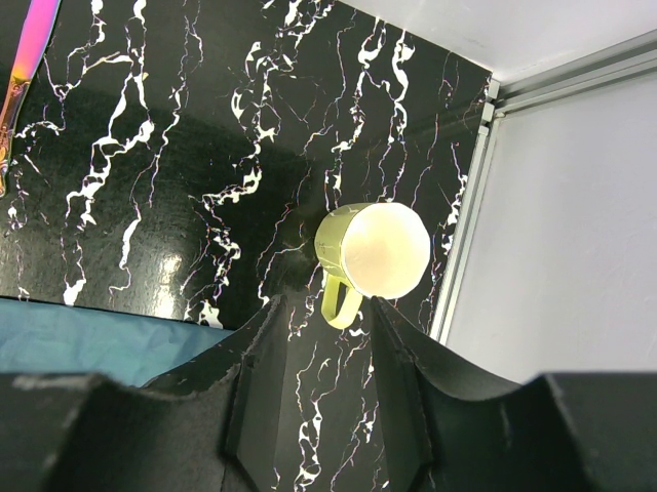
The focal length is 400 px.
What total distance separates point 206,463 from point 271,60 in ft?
1.337

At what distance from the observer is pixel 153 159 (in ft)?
1.230

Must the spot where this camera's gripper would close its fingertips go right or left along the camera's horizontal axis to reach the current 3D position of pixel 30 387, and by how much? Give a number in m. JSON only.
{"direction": "left", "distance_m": 0.024}

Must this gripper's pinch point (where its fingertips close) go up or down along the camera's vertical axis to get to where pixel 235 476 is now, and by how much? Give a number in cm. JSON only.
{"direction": "down", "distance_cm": 2.1}

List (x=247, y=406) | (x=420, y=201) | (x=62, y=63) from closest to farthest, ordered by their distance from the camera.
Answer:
(x=247, y=406) < (x=62, y=63) < (x=420, y=201)

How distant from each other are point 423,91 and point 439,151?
7.0 cm

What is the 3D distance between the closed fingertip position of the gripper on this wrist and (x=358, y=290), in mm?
186

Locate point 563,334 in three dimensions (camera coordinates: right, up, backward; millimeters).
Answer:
(230, -84, -398)

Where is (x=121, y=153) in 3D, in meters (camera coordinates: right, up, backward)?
(-0.193, 0.089, -0.366)

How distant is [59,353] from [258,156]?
261 millimetres

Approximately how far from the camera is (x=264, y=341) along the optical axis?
0.098 meters

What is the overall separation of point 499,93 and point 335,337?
37.1 cm

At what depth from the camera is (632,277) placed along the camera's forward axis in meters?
0.345

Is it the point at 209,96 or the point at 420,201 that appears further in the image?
the point at 420,201

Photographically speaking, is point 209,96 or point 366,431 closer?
point 209,96

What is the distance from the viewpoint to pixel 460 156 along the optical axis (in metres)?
0.482

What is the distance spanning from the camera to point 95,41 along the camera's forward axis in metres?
0.350

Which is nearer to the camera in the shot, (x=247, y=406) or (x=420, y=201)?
(x=247, y=406)

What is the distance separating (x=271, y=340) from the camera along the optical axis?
0.350ft

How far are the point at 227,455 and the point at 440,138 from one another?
1.513ft

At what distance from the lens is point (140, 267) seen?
0.381 meters

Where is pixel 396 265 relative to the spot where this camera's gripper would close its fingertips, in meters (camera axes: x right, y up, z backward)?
(0.062, 0.005, -0.229)

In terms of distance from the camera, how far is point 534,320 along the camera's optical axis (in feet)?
1.418

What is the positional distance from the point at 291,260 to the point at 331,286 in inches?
2.22

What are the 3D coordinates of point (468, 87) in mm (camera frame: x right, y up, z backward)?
(162, 194, -476)

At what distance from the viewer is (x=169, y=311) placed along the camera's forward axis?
39.4cm

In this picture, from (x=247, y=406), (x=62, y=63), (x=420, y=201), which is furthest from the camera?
(x=420, y=201)
